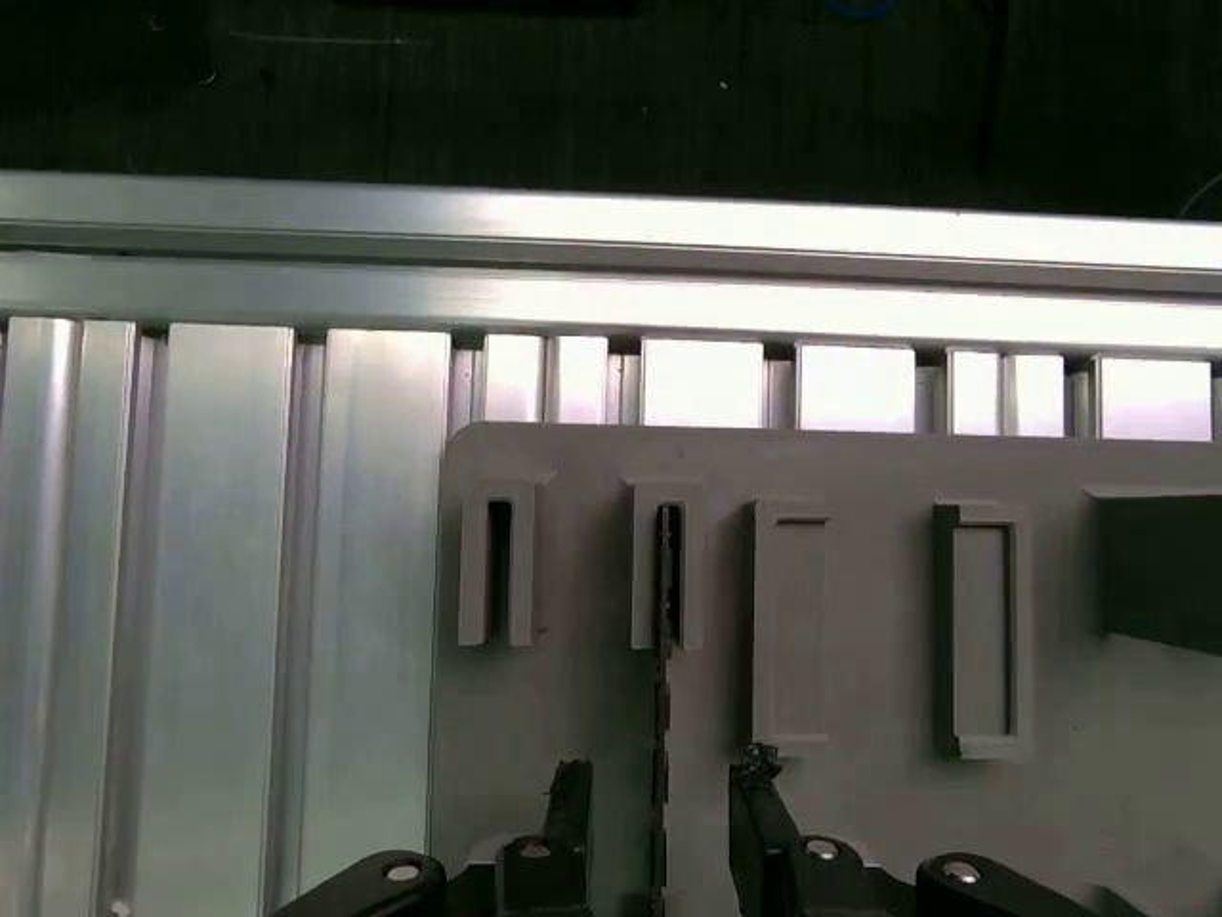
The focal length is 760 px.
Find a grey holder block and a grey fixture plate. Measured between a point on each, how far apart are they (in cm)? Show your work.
Grey holder block: pixel (982, 554), depth: about 17.5 cm
Grey fixture plate: pixel (1058, 753), depth: about 18.3 cm
Difference across the image: about 5.4 cm
Depth difference = 18.3 - 17.5 = 0.8 cm
Distance = sqrt(difference across the image^2 + depth difference^2) = sqrt(5.4^2 + 0.8^2) = 5.5 cm
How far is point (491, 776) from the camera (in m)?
0.18
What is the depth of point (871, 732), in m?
0.18
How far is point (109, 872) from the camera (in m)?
0.18
